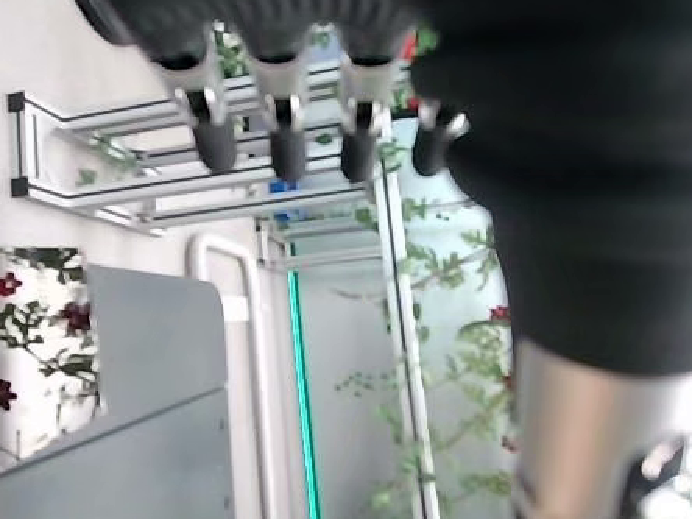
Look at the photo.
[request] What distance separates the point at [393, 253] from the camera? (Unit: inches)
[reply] 34.1
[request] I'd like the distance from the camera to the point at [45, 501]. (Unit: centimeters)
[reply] 31.6
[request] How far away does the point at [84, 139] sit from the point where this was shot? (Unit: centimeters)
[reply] 107.4
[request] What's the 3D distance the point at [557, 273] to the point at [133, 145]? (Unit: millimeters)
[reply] 1333
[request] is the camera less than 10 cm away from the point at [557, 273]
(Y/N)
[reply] Y
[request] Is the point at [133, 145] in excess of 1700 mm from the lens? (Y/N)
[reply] N
